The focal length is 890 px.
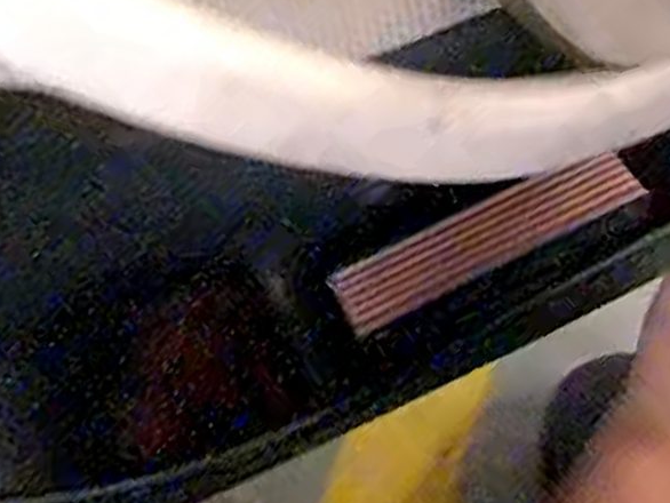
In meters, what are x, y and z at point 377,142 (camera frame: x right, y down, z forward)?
(0.013, -0.033, 0.267)

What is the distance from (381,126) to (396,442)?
2.009 feet

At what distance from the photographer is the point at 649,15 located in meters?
0.286

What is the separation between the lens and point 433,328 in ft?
1.642

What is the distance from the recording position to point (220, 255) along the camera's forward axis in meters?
0.476

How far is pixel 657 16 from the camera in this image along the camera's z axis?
28.5cm

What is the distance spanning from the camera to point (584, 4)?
284 millimetres

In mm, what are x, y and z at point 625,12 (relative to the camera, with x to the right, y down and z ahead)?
(98, -80, 285)

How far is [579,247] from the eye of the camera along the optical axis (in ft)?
1.593

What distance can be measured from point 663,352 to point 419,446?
558 millimetres

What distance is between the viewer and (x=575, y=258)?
19.23 inches

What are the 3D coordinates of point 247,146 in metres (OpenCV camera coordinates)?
(-0.024, -0.030, 0.255)

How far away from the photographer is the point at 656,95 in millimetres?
294

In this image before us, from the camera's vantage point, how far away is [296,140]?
10.15 inches
